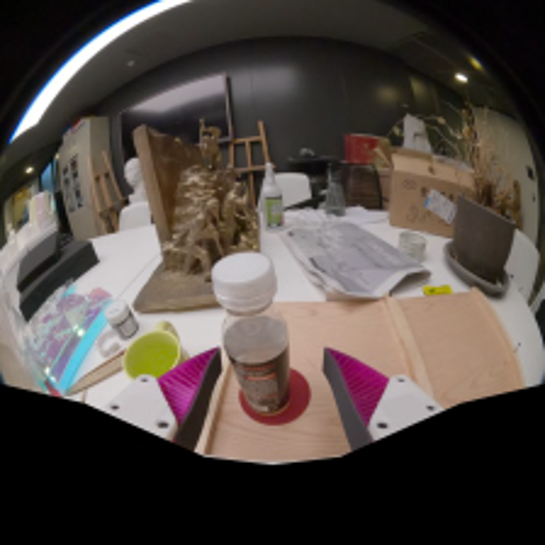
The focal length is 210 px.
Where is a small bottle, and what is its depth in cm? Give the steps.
Pixel: (256, 344)
Endpoints: (225, 340), (285, 328)
Apparent size = √((285 − 225)² + (340 − 328)²) = 61 px
True size ≈ 4.3 cm
Depth = focal length × true size / apparent size = 210 × 4.3 / 61 = 14.8 cm
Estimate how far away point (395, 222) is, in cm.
68.5
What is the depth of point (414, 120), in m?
1.358
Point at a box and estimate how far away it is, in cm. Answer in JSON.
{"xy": [414, 173], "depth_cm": 55.4}
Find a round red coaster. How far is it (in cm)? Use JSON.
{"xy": [300, 390], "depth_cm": 23.6}
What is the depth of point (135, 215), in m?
1.469
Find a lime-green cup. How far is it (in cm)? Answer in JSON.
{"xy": [156, 351], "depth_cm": 22.7}
